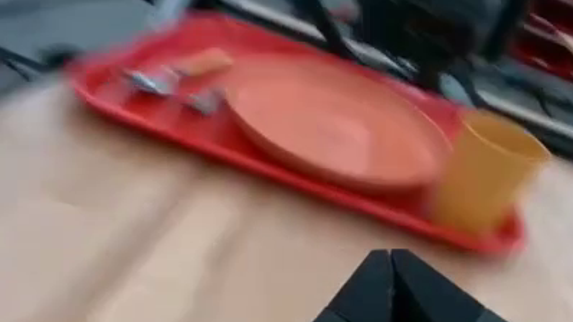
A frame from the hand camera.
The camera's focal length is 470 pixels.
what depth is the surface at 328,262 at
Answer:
339 millimetres
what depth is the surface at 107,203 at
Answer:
334 millimetres
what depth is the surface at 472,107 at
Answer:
667 millimetres
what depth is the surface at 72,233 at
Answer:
304 millimetres
